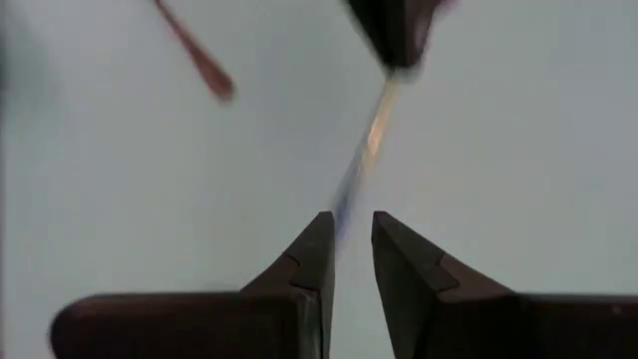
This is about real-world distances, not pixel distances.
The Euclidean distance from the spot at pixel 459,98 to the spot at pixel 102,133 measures 305 mm.
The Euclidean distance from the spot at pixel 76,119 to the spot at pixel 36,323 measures 177 mm.
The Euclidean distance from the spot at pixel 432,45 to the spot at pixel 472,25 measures 38 mm.
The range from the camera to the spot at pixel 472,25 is 273 mm.
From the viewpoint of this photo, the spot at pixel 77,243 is 273 mm away.
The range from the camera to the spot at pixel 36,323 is 272 mm.
